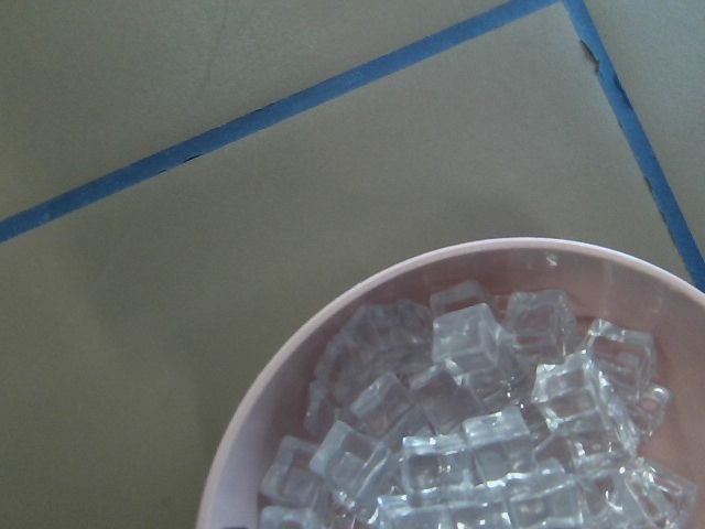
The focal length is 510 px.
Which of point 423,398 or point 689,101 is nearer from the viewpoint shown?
point 423,398

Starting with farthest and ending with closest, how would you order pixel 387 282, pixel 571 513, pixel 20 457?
pixel 20 457 → pixel 571 513 → pixel 387 282

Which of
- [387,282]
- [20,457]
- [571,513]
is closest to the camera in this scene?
[387,282]

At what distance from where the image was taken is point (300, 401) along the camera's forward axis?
0.697 feet

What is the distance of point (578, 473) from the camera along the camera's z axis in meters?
0.193

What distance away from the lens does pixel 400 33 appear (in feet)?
0.858

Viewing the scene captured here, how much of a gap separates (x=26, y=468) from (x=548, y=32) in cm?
34.3

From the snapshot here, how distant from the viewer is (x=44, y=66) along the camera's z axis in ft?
0.847

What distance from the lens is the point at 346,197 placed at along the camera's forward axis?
0.845 feet

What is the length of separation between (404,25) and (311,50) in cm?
5.0

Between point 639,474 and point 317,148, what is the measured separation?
0.204 metres

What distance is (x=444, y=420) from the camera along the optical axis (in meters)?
0.200

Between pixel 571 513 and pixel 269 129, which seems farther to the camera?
pixel 269 129

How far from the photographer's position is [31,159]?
0.256m

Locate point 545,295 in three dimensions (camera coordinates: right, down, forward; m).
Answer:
(0.077, 0.013, 0.204)

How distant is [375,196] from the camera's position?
0.258 meters

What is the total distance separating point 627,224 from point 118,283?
0.259 m

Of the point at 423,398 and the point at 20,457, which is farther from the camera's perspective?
the point at 20,457

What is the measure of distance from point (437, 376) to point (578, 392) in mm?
53

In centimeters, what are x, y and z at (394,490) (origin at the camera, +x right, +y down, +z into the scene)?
(1.6, 8.7, 19.5)

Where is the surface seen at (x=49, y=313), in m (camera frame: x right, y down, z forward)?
(-0.152, 0.025, 0.253)

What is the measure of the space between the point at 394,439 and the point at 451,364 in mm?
39

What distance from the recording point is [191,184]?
25.7 cm
